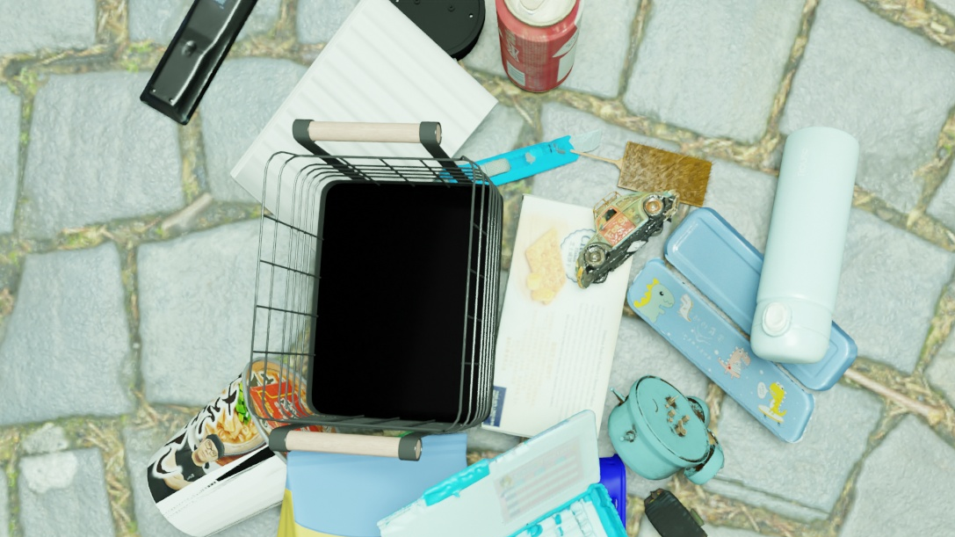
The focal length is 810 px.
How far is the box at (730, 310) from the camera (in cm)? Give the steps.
Edges: (666, 241), (831, 387)
Physical size across the line of sight ≈ 19.9 cm
Size in the image = √((831 − 666)² + (387 − 241)²) = 220 px
Distance from the camera = focal length × physical size ÷ size in the image = 810 × 19.9 ÷ 220 = 73.3 cm
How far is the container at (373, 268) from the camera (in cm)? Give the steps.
Edges: (373, 122), (373, 455)
Physical size across the line of sight ≈ 26.1 cm
Size in the image = 455 − 122 = 333 px
Distance from the camera = focal length × physical size ÷ size in the image = 810 × 26.1 ÷ 333 = 63.5 cm
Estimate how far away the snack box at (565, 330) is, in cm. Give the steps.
Edges: (578, 205), (535, 435)
Physical size across the line of sight ≈ 20.8 cm
Size in the image = √((578 − 535)² + (435 − 205)²) = 234 px
Distance from the camera = focal length × physical size ÷ size in the image = 810 × 20.8 ÷ 234 = 72.0 cm
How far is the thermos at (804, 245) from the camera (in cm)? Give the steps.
Edges: (825, 126), (786, 363)
Physical size across the line of sight ≈ 20.8 cm
Size in the image = √((825 − 786)² + (363 − 126)²) = 240 px
Distance from the camera = focal length × physical size ÷ size in the image = 810 × 20.8 ÷ 240 = 70.2 cm
